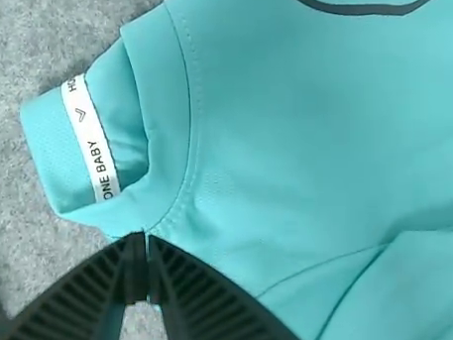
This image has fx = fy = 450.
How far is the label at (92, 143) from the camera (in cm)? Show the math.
Physical span ≈ 4.9 cm
Endpoints: (71, 79), (110, 197)
Apparent span = sqrt((110 - 71)^2 + (197 - 79)^2) = 124 px
Depth = focal length * physical span / apparent span = 450 * 4.9 / 124 = 17.8 cm
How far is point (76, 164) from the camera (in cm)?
17.5
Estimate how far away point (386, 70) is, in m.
0.180
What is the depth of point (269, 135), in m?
0.186
